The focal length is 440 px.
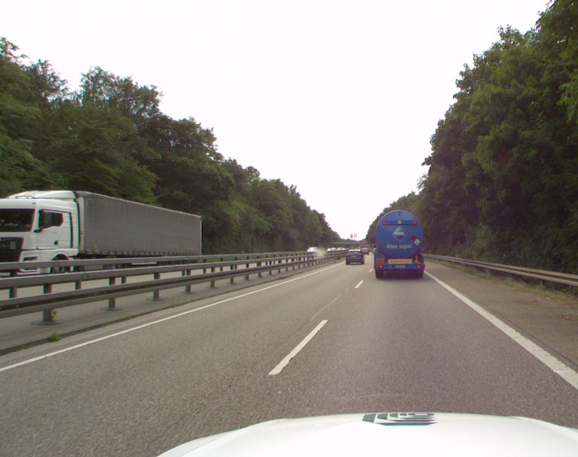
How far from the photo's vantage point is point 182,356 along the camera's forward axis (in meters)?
6.87

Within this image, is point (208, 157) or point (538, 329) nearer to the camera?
point (538, 329)

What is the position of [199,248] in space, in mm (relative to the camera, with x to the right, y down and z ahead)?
(-6368, 1588, 36331)

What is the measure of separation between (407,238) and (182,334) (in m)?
13.6

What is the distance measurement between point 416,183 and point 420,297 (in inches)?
1880

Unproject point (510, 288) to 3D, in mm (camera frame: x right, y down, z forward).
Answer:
(8076, 2170, 14644)

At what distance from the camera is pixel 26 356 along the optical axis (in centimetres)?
762

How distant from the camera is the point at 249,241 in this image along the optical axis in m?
78.9

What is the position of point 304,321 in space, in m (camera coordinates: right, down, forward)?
(0.41, 1.96, 9.52)

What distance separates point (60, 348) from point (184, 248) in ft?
85.6

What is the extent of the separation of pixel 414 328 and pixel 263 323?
10.4ft

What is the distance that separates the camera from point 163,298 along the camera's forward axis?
14006mm

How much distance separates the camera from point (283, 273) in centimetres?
2706

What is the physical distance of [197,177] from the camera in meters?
53.3

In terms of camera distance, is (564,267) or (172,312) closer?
(172,312)

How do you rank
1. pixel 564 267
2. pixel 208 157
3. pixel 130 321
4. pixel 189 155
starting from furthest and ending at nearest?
pixel 208 157, pixel 189 155, pixel 564 267, pixel 130 321

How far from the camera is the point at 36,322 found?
986cm

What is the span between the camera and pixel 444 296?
517 inches

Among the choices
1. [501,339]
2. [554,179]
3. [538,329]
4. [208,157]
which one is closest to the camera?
[501,339]

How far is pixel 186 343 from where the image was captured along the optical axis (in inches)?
306

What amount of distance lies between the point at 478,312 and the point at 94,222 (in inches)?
802

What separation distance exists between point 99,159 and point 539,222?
3618 cm

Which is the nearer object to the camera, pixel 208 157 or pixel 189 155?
pixel 189 155
